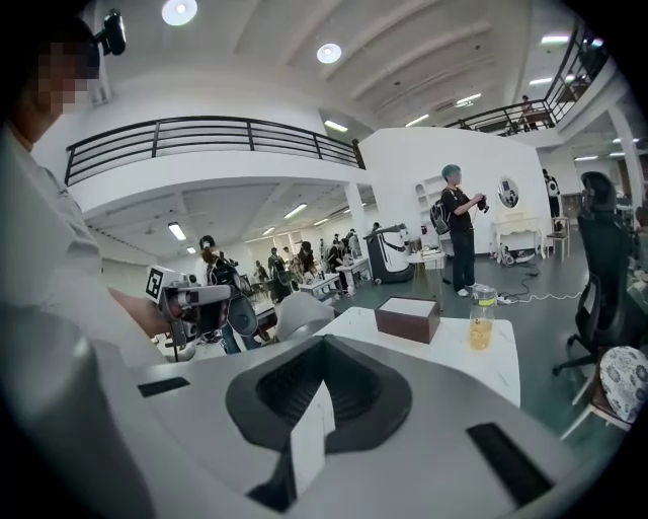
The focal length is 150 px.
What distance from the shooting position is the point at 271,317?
7.038ft

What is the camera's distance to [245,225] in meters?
4.586

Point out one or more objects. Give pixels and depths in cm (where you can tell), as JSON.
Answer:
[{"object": "jar", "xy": [481, 322]}, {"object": "container", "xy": [407, 318], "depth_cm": 42.4}]

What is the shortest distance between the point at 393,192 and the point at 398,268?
1.951 metres

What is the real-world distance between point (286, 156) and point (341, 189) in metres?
2.200

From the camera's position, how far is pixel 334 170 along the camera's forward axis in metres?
2.965

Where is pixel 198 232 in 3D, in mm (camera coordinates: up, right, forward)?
(759, -3576, 3555)

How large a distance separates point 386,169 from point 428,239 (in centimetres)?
199.8

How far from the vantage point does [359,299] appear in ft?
8.472

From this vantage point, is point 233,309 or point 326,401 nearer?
point 326,401

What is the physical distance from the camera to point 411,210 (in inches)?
123.86

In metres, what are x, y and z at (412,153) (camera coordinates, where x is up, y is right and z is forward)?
(2.388, 1.953, 2.770)

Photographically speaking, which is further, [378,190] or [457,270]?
[378,190]

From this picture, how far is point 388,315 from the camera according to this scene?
1.575 ft

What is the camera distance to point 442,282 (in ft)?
7.066

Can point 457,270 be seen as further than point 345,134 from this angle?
No

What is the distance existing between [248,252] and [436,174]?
6345mm

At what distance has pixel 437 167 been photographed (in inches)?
98.10
